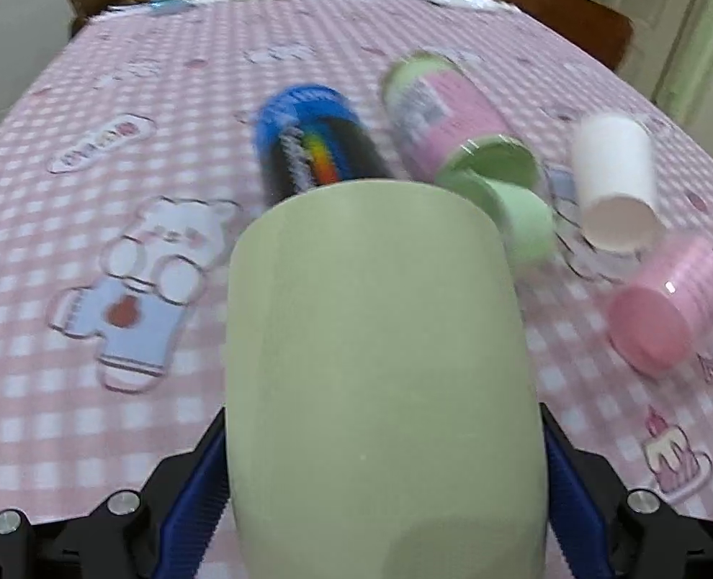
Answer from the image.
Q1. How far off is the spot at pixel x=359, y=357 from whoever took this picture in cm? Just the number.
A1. 8.0

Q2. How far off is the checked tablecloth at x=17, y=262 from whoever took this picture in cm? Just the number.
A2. 21.9

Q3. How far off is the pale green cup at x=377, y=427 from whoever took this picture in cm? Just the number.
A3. 7.5

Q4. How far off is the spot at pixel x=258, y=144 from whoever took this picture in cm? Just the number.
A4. 23.8

